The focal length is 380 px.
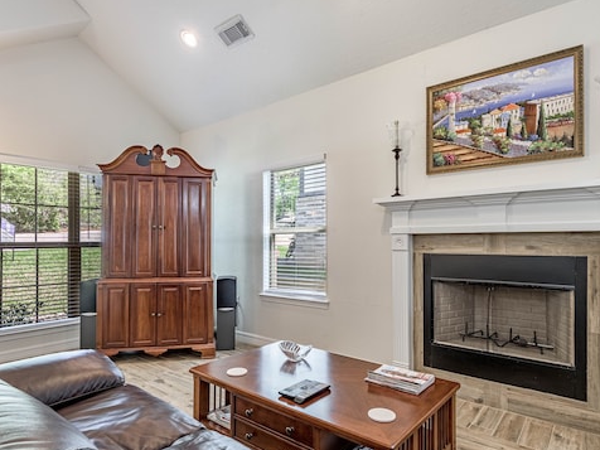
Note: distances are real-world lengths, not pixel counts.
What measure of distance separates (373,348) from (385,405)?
1788 millimetres

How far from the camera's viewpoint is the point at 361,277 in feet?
11.5

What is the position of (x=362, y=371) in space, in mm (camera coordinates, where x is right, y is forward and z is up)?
(349, 2095, -821)

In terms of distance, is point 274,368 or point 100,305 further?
point 100,305

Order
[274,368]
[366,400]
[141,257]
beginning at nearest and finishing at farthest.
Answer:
[366,400] < [274,368] < [141,257]

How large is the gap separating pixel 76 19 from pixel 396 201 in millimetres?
3692

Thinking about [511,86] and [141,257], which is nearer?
[511,86]

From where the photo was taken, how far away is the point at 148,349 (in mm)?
3839

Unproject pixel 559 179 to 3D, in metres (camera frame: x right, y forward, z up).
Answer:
(1.74, 2.58, 0.30)

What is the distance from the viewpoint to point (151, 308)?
389 centimetres

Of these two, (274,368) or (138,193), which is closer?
(274,368)

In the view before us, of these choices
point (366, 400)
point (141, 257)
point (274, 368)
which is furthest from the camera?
point (141, 257)

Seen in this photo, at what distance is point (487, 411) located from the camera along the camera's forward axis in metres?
2.66

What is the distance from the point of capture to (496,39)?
9.39ft

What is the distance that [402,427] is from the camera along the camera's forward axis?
57.1 inches

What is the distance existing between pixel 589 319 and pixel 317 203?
8.00ft

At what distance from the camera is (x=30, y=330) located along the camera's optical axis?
3956mm

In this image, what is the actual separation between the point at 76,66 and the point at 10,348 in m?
3.12

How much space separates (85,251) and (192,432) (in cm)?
362

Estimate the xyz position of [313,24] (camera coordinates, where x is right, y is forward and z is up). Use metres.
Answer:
(0.11, 3.32, 1.70)

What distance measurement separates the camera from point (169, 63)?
4.31 metres

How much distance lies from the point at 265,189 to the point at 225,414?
276 centimetres

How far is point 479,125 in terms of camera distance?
2907 millimetres
